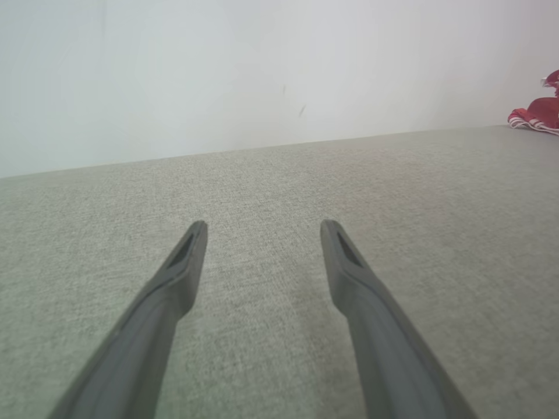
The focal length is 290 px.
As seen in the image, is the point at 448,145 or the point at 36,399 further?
the point at 448,145

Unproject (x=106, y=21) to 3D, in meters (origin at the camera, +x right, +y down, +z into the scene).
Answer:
(-0.212, -0.231, 0.333)

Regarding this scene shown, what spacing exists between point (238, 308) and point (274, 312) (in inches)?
0.57

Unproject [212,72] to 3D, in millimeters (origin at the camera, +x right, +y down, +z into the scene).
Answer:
(-95, -196, 405)

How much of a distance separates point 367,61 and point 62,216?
0.490 m

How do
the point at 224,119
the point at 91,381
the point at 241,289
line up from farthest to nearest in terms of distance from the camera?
the point at 224,119
the point at 241,289
the point at 91,381

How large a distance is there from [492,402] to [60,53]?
48.8 centimetres

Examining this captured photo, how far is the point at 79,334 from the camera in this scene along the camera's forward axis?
0.096 meters

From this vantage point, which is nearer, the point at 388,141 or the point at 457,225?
the point at 457,225

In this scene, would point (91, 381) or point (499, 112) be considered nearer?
point (91, 381)

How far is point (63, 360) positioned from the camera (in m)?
0.088

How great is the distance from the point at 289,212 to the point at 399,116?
48.2 centimetres

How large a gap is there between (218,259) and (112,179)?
0.438ft

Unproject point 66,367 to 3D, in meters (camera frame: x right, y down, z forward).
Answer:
(-0.072, 0.053, 0.086)

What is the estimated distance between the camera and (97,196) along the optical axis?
0.183 meters

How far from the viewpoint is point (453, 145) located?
0.991 feet

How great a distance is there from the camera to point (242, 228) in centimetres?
15.3

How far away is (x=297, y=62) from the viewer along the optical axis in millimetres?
442

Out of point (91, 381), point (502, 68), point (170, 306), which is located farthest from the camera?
point (502, 68)

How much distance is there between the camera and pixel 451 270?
0.134 metres

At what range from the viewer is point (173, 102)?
404mm

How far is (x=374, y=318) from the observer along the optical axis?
2.84 inches

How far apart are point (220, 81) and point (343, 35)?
0.671 ft
